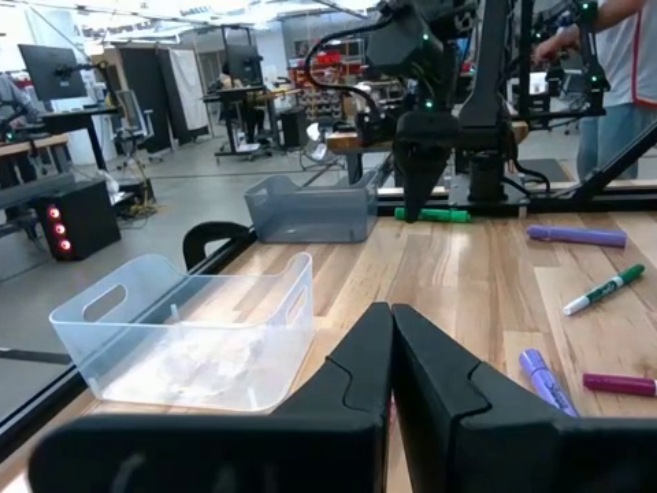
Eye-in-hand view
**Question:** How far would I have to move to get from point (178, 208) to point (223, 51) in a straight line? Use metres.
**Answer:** Straight line: 1.93 m.

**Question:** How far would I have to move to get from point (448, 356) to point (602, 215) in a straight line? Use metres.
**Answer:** Straight line: 0.71 m.

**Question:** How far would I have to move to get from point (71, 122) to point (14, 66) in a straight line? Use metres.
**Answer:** Straight line: 0.87 m.

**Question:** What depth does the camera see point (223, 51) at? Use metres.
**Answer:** About 4.74 m.

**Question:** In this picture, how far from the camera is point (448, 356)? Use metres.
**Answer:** Approximately 0.08 m.

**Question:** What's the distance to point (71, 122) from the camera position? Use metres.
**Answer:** Looks like 3.56 m.

